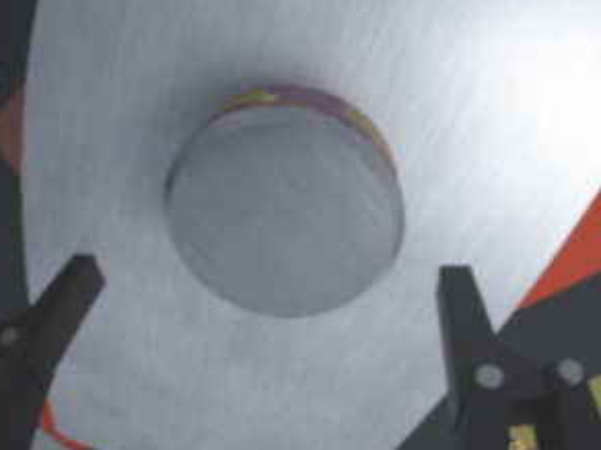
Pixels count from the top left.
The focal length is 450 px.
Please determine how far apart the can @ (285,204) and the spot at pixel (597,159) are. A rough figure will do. 13 cm
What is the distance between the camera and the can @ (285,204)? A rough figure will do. 14 cm
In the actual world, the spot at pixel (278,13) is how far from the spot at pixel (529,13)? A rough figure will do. 9 cm
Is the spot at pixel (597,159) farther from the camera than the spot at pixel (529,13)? Yes
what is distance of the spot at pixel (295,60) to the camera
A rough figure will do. 15 cm
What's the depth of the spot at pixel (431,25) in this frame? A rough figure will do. 14 cm
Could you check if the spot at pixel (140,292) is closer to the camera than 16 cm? No
